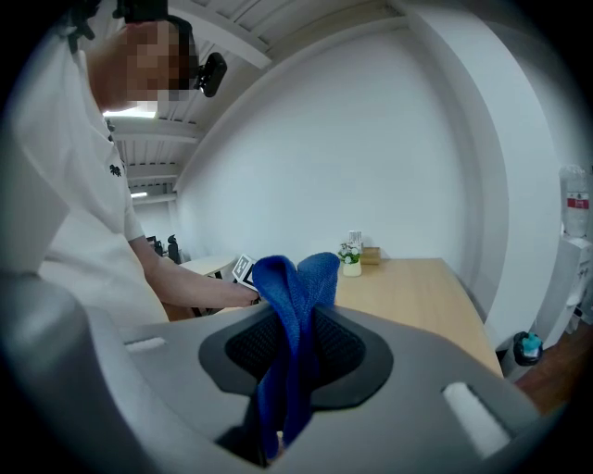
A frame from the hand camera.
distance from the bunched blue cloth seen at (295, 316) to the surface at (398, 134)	107 centimetres
